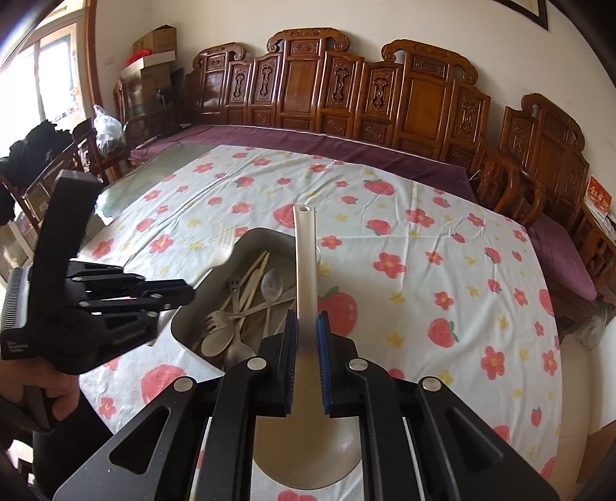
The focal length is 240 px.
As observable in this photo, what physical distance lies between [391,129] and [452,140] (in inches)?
13.14

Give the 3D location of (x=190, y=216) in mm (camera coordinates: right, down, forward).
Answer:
(-255, -96, 470)

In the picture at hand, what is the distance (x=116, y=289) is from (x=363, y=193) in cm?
51.8

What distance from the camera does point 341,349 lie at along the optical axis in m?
0.091

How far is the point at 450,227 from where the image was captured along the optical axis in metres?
0.461

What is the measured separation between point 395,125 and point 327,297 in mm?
1111

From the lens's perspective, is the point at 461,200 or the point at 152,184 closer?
the point at 461,200

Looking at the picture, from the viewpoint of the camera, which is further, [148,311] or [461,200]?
[461,200]

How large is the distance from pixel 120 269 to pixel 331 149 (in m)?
1.026

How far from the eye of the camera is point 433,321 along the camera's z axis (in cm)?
30.7

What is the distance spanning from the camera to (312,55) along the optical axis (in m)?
0.976

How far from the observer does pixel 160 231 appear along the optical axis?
43.4 cm

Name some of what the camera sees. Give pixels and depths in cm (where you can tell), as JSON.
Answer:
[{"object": "bag", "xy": [110, 129]}, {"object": "tray", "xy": [250, 235], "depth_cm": 35.3}, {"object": "blurred fork", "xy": [225, 247]}, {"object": "large cream ladle spoon", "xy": [305, 266], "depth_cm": 13.6}]

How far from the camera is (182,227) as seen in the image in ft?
1.456

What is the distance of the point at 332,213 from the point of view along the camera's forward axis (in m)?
0.475

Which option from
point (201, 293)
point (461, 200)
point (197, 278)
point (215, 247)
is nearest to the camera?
point (201, 293)

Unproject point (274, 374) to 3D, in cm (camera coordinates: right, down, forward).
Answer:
(-1.2, 4.1, 7.8)

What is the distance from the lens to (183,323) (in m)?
0.261
